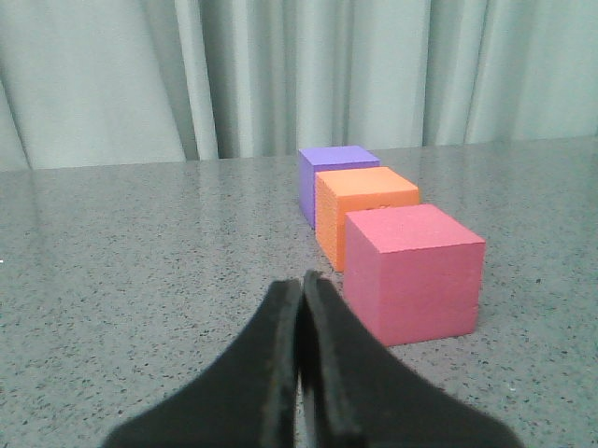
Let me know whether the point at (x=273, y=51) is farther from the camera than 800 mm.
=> No.
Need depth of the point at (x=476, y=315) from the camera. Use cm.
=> About 28.1 cm.
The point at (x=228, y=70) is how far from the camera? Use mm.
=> About 631 mm.
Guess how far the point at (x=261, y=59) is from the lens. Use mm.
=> About 629 mm.
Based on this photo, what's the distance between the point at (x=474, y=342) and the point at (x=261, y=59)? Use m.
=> About 0.486 m.
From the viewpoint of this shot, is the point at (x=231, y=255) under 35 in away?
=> Yes.
